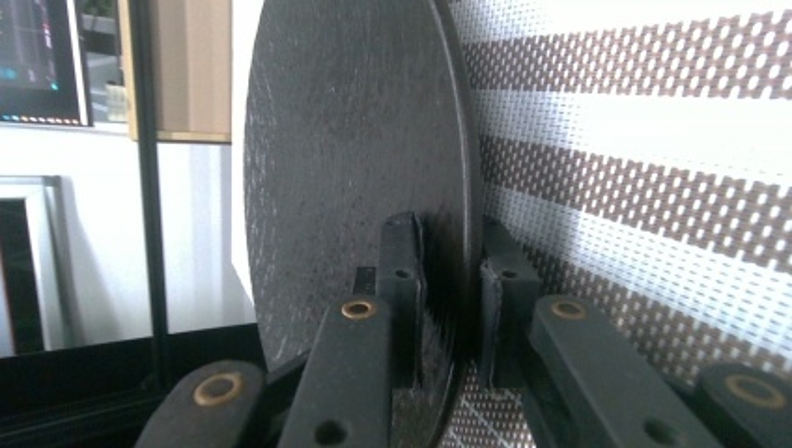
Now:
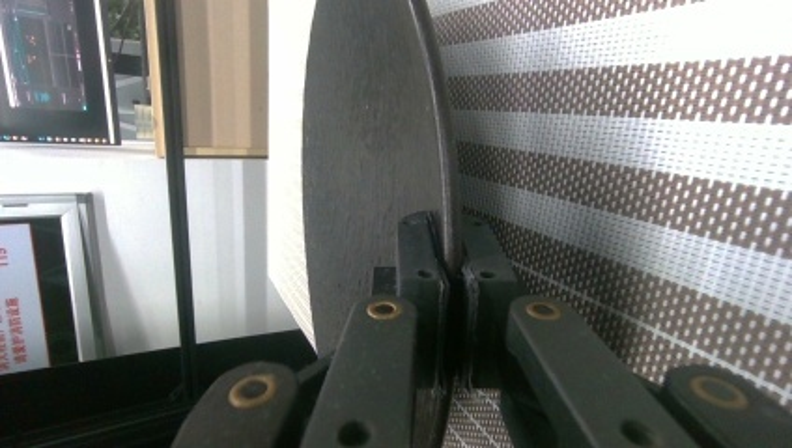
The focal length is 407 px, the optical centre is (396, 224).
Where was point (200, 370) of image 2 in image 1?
[173, 361]
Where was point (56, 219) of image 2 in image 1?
[20, 202]
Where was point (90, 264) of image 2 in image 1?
[58, 249]
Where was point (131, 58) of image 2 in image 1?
[105, 37]
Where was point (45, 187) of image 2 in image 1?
[8, 168]
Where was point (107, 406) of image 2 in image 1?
[74, 395]
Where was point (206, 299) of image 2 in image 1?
[180, 288]
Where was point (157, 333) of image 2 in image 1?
[129, 322]
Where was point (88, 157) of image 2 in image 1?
[58, 138]
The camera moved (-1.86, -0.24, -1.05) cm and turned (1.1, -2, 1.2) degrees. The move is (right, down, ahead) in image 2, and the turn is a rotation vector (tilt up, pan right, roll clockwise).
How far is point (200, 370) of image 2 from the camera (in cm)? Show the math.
Match in image 1: (173, 361)
Lens distortion: small
With the camera's turn undone = (173, 361) rotated by (-1.1, 2, -1.2) degrees = (193, 372)
Shift in x = 193 - 200 = -7 px, too small to triangulate
Estimated depth ≈ 118.6 cm
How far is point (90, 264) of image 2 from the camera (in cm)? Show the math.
Match in image 1: (58, 249)
Lens distortion: small
With the camera's turn undone = (58, 249) rotated by (-1.1, 2, -1.2) degrees = (82, 263)
Shift in x = 82 - 90 = -8 px, too small to triangulate
Estimated depth ≈ 119.1 cm
